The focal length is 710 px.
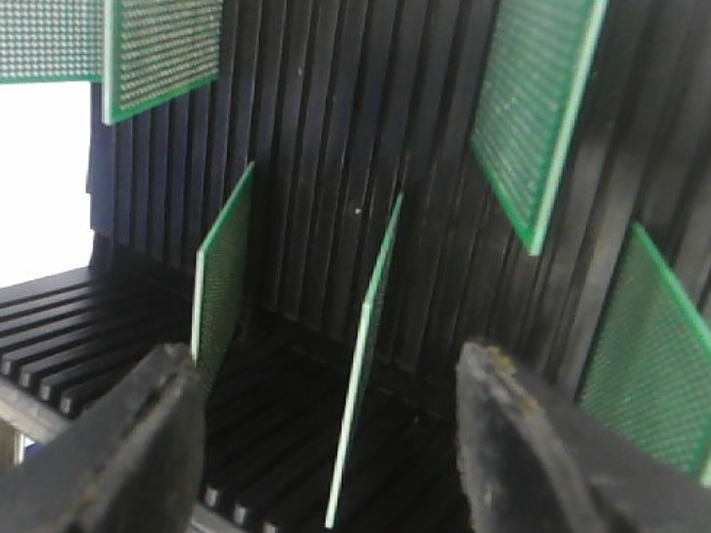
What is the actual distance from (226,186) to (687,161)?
0.475ft

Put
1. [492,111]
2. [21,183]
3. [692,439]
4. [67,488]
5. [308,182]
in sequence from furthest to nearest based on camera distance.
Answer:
[21,183] > [308,182] > [492,111] > [692,439] > [67,488]

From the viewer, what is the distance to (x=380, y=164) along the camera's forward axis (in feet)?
0.712

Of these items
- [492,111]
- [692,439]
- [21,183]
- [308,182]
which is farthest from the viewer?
[21,183]

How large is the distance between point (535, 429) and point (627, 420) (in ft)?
0.312

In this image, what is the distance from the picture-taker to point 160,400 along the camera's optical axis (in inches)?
3.57

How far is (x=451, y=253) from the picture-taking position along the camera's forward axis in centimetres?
21.6

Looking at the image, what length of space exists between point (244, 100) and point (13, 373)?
11.3cm

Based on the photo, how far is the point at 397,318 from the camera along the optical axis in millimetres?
231

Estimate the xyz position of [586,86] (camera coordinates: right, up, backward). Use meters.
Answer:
(0.059, 0.046, -0.185)

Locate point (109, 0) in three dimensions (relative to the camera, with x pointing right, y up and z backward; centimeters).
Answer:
(-5.7, 6.2, -16.1)

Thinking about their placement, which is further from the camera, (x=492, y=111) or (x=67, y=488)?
(x=492, y=111)

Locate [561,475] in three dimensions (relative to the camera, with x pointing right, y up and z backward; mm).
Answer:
(21, -21, -76)

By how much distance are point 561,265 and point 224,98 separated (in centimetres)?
12.2

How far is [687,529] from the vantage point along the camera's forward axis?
6.4 cm

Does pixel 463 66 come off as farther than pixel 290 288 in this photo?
No

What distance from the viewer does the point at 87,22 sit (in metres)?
0.243

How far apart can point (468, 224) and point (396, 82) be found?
1.85 inches

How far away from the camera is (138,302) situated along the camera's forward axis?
26.9cm

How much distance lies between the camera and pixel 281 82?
0.227 meters

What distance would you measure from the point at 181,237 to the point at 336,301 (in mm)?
69

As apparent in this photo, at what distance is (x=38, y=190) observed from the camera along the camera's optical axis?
0.338 metres

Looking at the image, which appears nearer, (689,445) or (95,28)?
(689,445)
